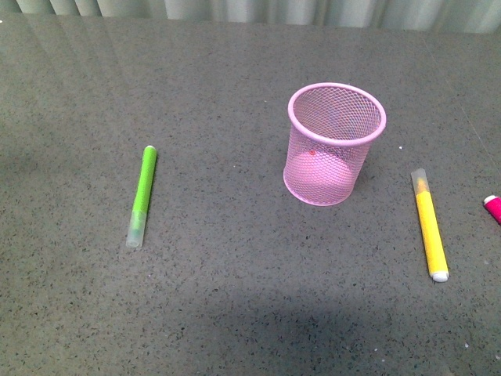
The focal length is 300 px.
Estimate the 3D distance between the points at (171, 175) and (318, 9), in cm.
55.0
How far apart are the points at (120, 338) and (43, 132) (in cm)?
30.3
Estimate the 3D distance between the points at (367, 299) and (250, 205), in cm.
14.6
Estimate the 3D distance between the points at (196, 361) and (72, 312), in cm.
12.0
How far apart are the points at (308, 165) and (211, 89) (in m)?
0.24
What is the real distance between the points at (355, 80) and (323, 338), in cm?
39.5
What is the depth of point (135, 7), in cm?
67.2
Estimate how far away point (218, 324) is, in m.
0.26
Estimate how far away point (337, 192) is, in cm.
33.1
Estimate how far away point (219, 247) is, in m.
0.30
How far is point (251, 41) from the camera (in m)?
0.57
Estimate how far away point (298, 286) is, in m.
0.28
